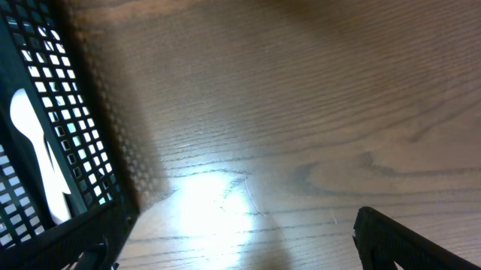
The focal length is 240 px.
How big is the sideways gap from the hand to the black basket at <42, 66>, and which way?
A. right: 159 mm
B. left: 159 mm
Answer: B.
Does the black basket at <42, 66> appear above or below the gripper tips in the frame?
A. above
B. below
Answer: A.
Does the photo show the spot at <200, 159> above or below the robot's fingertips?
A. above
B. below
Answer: A.
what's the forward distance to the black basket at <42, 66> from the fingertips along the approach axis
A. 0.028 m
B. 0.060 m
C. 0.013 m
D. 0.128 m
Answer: D.
